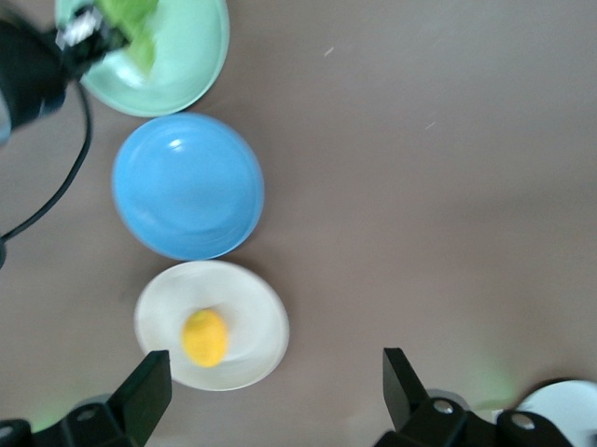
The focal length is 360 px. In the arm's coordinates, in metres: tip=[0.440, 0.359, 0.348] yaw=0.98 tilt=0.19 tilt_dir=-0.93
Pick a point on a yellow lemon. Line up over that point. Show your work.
Yellow lemon: at (203, 331)
Where the gripper would land: (306, 193)
Gap right in the picture ≈ -0.144 m
Gap up in the picture ≈ -0.186 m
Picture right, in the arm's axes = (cos(yaw), sin(yaw)) = (cos(0.98), sin(0.98)) = (0.557, 0.830)
Picture up, in the arm's axes = (-sin(yaw), cos(yaw)) = (-0.830, 0.557)
Move = gap right · picture right + gap up · picture up = -0.144 · (0.557, 0.830) + (-0.186) · (-0.830, 0.557) = (0.074, -0.223) m
Goal = tip + move = (0.440, 0.359) + (0.074, -0.223) = (0.514, 0.136) m
Length of the move = √(0.074² + (-0.223)²) = 0.235 m
Lined up before moving (within 0.02 m)? 0.235 ≥ 0.02, so no
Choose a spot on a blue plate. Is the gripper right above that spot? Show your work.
Blue plate: at (187, 179)
Where the gripper would land: (306, 193)
Gap right in the picture ≈ -0.159 m
Gap up in the picture ≈ 0.022 m
Picture right, in the arm's axes = (cos(yaw), sin(yaw)) = (cos(0.98), sin(0.98)) = (0.557, 0.830)
Picture up, in the arm's axes = (-sin(yaw), cos(yaw)) = (-0.830, 0.557)
Move = gap right · picture right + gap up · picture up = -0.159 · (0.557, 0.830) + 0.022 · (-0.830, 0.557) = (-0.107, -0.120) m
Goal = tip + move = (0.440, 0.359) + (-0.107, -0.120) = (0.333, 0.239) m
Length of the move = √((-0.107)² + (-0.120)²) = 0.161 m
Lined up (within 0.02 m)? 0.161 ≥ 0.02, so no
